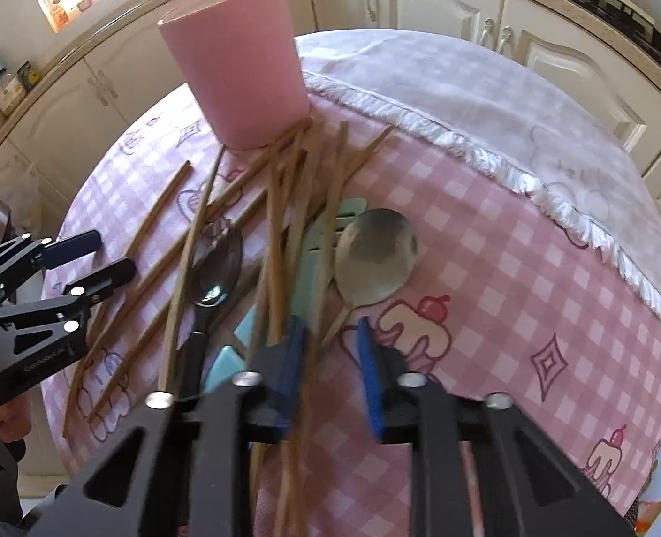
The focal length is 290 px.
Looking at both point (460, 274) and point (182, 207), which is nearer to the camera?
point (460, 274)

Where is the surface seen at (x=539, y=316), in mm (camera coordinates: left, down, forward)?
(-108, 26, 120)

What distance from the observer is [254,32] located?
0.11 metres

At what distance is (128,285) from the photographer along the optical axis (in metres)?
0.16

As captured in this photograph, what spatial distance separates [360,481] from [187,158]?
0.24 m

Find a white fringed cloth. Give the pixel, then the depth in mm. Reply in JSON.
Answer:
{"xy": [468, 119], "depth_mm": 173}

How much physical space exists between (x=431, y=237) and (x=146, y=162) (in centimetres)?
23.4

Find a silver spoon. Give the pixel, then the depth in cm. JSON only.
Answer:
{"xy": [375, 256], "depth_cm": 13.6}

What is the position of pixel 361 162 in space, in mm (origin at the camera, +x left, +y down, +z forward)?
(-19, -65, 169)

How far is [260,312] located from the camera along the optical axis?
0.13 meters

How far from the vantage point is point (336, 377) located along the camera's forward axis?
0.410 feet

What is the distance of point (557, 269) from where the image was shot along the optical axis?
12.7 centimetres

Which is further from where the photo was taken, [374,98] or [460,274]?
[374,98]

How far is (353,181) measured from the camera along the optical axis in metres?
0.17

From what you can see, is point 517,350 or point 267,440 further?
point 517,350

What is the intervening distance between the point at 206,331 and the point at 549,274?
184mm

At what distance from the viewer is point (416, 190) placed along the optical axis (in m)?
0.16

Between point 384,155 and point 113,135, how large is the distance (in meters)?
1.15

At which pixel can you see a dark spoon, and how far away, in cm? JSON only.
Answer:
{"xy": [213, 269], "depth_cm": 14.5}

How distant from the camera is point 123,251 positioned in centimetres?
16.8

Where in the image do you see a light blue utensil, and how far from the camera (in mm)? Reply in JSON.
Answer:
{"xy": [307, 275], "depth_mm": 141}
